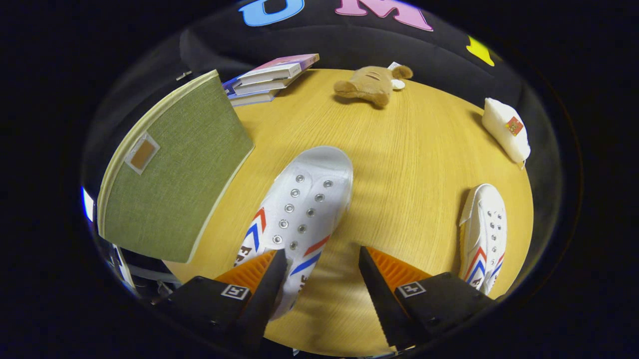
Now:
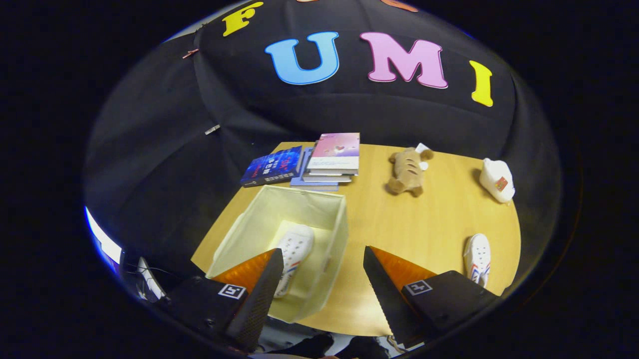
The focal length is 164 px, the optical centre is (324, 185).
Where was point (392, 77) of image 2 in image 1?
[363, 12]
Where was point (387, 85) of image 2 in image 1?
[357, 18]
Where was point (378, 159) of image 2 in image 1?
[338, 78]
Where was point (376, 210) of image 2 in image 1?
[309, 120]
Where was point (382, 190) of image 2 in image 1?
[328, 99]
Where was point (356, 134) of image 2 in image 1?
[313, 55]
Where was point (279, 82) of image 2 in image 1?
[246, 27]
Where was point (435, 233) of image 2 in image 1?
[403, 158]
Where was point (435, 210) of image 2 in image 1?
[407, 128]
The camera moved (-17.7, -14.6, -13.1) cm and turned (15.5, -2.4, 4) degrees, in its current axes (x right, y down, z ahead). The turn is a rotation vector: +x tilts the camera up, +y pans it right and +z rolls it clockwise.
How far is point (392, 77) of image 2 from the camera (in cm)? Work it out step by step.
In image 1: (363, 12)
Lens distortion: too large to triangulate
Depth by eye ~ 48.2 cm
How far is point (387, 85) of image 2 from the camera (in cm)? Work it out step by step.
In image 1: (357, 18)
Lens distortion: too large to triangulate
Depth by eye ~ 52.1 cm
